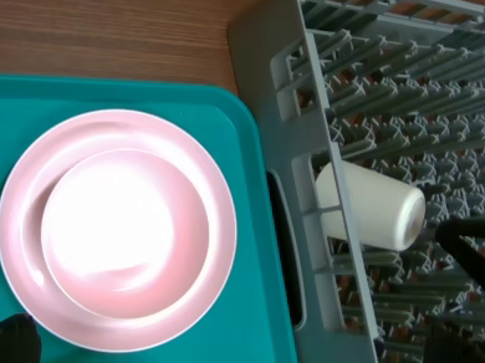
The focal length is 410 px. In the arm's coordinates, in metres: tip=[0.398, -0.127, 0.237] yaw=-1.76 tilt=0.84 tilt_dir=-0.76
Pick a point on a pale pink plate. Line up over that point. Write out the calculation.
Pale pink plate: at (117, 255)
Going straight down, the gripper lands at: (66, 300)
Error right in the image ≈ 0.036 m
Error up in the image ≈ 0.033 m
Image right, in the arm's axes = (cos(yaw), sin(yaw)) = (cos(-1.76), sin(-1.76)) = (-0.188, -0.982)
Image up, in the arm's axes = (-sin(yaw), cos(yaw)) = (0.982, -0.188)
Move = error right × image right + error up × image up = 0.036 × (-0.188, -0.982) + 0.033 × (0.982, -0.188) = (0.026, -0.042) m
Goal = tip + move = (0.398, -0.127) + (0.026, -0.042) = (0.424, -0.169) m
Length of the move = √(0.026² + (-0.042)²) = 0.049 m
Lined up already (within 0.02 m)? 0.049 ≥ 0.02, so no
